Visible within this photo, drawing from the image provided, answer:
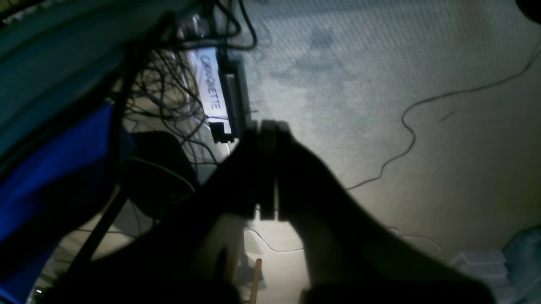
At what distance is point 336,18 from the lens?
1.621 feet

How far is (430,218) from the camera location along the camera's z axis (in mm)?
902

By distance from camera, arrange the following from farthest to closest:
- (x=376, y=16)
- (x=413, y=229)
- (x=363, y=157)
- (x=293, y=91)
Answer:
(x=413, y=229) > (x=363, y=157) > (x=293, y=91) > (x=376, y=16)

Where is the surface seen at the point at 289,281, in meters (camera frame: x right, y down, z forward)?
(0.098, 0.670, 1.195)

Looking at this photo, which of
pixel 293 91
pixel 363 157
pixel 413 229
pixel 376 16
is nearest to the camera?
pixel 376 16

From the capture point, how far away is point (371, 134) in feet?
2.222

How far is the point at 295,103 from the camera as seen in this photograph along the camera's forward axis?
2.034 feet

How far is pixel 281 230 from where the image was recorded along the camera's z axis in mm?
944

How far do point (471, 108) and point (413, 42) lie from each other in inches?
10.72

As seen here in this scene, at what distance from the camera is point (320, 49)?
53.5 centimetres

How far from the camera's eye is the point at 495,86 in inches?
22.75

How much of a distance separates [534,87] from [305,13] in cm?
61.6

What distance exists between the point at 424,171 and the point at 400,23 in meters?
0.487

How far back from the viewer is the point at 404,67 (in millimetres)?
556

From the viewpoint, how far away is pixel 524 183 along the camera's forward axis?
2.563ft

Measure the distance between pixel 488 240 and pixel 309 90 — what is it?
1082 millimetres

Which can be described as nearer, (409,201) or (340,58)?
(340,58)

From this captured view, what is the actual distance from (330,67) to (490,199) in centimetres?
80.4

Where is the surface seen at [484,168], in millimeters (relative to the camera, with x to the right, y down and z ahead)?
(697, 53, 747)

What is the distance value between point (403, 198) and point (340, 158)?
1.047 feet

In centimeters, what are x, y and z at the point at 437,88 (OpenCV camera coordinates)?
(42.4, -16.4, 58.7)

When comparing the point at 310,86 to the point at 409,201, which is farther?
the point at 409,201
